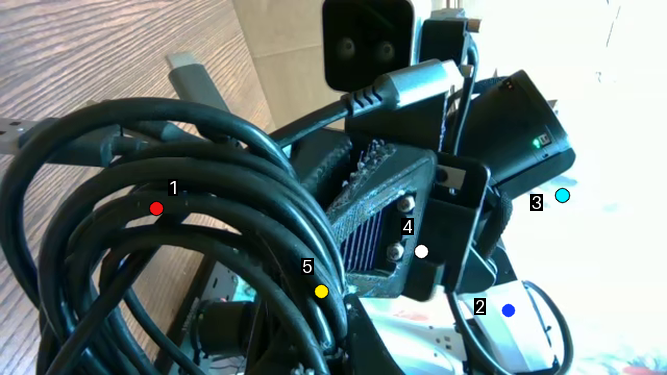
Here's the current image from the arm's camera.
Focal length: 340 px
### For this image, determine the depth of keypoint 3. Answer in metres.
0.966

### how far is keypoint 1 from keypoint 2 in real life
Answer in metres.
0.350

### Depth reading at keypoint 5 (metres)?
0.073

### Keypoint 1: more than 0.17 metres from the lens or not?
no

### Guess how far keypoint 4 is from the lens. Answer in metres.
0.163

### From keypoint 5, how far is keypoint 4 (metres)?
0.100

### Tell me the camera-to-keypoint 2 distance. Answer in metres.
0.329

